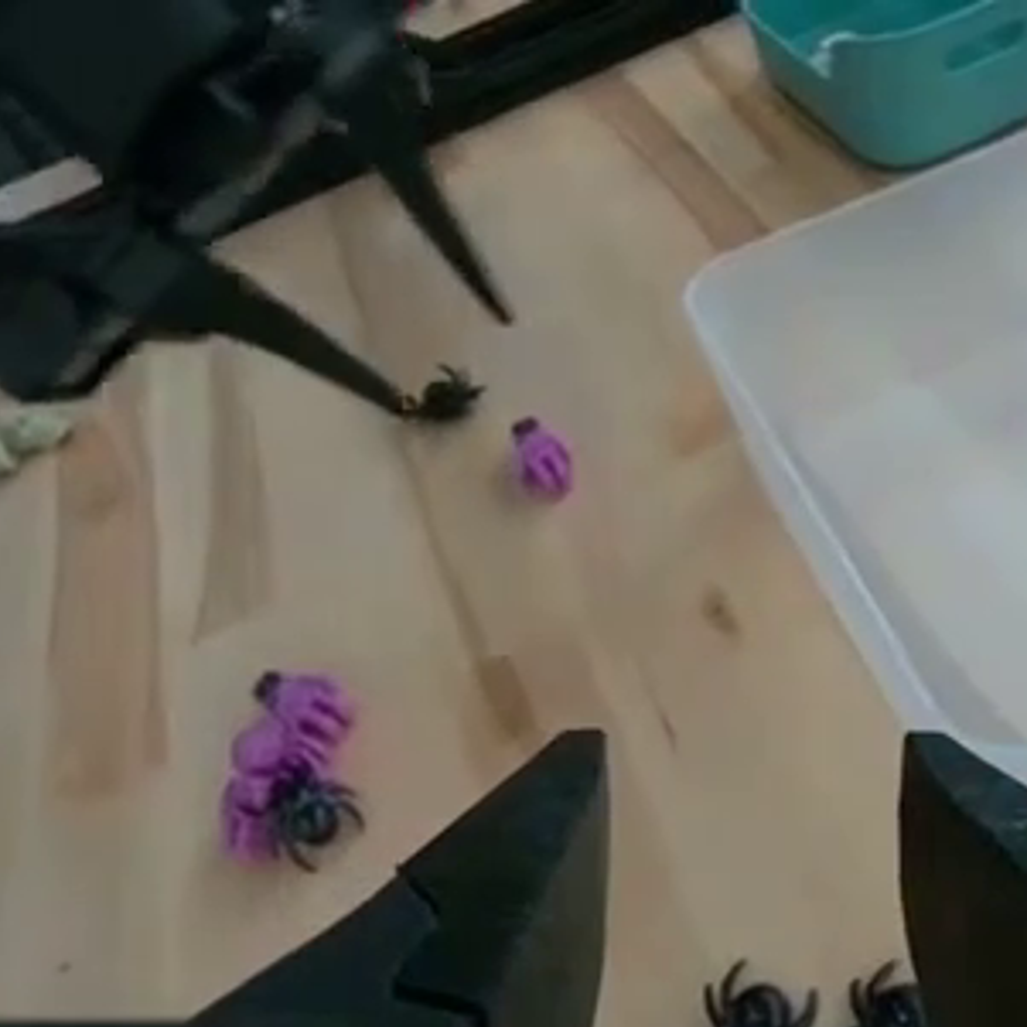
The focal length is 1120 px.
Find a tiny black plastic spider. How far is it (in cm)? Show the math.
Location: (315, 800)
Edges: (280, 841), (340, 786)
Size in the image = √((340 − 280)² + (841 − 786)²) = 81 px
Physical size ≈ 2.2 cm
Depth = focal length × physical size ÷ size in the image = 1120 × 2.2 ÷ 81 = 30.4 cm
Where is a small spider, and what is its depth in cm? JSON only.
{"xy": [452, 394], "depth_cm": 41.4}
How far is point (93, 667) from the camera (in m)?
0.38
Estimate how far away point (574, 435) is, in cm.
38.9
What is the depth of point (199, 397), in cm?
46.9
